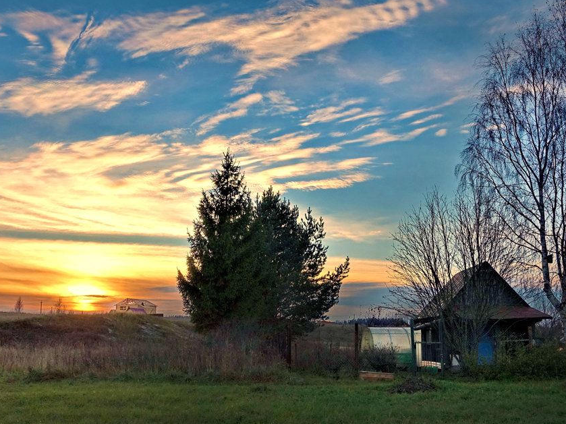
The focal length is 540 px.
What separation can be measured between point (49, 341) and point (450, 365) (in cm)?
3016

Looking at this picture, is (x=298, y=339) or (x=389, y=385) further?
(x=298, y=339)

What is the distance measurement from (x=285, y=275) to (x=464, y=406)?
61.3ft

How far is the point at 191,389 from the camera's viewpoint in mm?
16386

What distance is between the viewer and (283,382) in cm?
1839

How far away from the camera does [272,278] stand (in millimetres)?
29594

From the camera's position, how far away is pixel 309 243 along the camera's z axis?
111 feet

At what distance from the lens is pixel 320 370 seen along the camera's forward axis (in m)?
21.6

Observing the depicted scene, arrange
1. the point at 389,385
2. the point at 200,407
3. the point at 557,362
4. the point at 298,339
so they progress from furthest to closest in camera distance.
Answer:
the point at 298,339 > the point at 557,362 > the point at 389,385 > the point at 200,407

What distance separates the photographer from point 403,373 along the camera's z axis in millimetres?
21932

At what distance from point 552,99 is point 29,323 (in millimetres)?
41494

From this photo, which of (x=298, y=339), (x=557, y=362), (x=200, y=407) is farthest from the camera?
(x=298, y=339)

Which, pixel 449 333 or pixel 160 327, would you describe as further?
pixel 160 327

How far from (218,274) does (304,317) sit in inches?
307

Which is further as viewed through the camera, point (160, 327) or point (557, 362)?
point (160, 327)

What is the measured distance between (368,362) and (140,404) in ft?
37.4

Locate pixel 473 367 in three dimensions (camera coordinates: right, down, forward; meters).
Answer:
(7.46, 6.12, 22.05)

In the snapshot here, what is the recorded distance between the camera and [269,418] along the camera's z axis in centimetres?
1154

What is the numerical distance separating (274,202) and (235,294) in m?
8.01

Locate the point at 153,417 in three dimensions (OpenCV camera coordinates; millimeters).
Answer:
(-2832, 4489, 11782)

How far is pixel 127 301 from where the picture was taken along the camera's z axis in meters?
75.8

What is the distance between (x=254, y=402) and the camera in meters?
13.7

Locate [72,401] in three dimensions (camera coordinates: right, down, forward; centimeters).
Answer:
(-541, 487, 1372)
